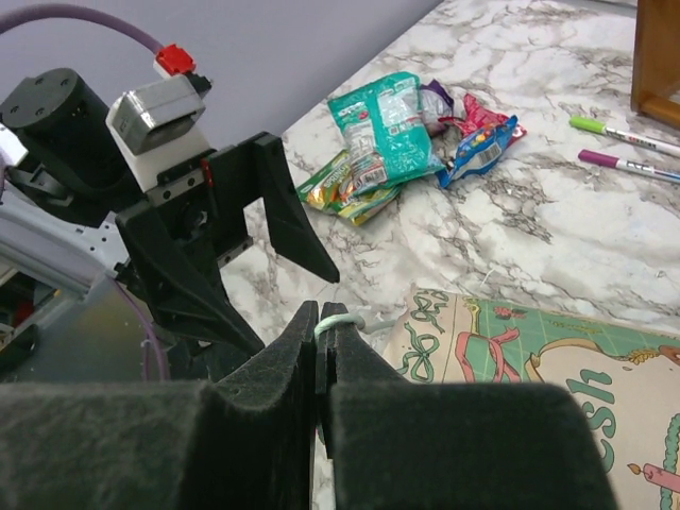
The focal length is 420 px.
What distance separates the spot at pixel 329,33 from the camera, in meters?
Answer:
approximately 0.791m
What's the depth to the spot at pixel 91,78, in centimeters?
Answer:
approximately 67.4cm
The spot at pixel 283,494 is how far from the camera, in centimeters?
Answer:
approximately 6.1cm
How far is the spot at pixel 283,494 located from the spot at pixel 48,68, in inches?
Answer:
approximately 31.6in
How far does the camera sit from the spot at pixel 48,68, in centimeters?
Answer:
approximately 64.3cm
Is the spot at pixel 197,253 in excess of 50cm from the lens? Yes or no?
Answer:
no
